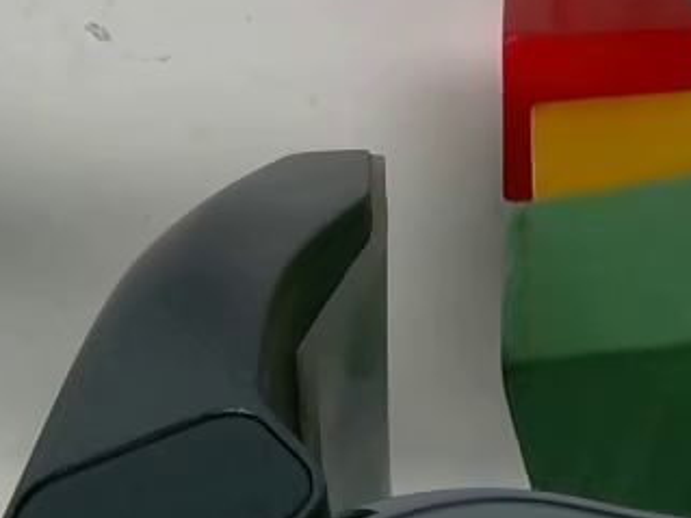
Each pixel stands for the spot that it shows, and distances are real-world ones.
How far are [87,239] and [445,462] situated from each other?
0.150 m

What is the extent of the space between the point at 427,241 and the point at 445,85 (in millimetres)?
51

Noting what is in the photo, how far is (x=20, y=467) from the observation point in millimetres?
347

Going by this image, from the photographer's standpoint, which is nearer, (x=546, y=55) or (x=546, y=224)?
(x=546, y=224)

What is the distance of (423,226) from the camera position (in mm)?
250

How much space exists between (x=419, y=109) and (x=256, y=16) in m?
0.049

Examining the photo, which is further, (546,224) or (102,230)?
(102,230)

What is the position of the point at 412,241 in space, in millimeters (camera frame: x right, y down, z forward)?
(20, -5, 254)

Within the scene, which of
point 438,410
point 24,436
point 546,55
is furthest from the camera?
point 24,436

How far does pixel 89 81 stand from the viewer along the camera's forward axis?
23.7 centimetres

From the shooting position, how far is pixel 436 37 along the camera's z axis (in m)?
0.216

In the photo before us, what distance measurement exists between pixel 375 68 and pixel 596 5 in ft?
0.204

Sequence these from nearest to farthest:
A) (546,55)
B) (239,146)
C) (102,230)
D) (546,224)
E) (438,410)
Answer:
(546,224), (546,55), (239,146), (102,230), (438,410)

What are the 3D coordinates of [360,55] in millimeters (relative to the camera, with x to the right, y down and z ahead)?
(4, -53, 221)

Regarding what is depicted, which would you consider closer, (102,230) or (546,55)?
(546,55)

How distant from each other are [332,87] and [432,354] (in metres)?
0.099

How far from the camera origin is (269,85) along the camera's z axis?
0.755ft

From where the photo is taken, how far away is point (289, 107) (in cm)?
23.3

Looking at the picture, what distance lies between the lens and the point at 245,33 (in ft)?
0.730

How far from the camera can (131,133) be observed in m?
0.245

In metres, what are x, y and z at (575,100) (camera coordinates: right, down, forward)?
(0.049, -0.033, 0.178)

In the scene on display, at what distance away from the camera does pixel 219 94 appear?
234 millimetres

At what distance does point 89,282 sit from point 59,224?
2.4 centimetres
